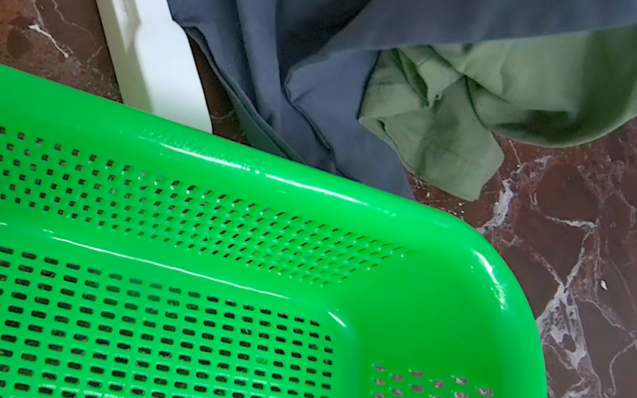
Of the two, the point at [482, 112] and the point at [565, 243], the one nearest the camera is the point at [482, 112].
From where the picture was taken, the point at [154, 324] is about 0.261 m away.
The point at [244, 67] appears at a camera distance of 0.313 m.
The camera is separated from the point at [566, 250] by 0.474 m.
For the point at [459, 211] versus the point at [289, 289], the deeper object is the point at [459, 211].
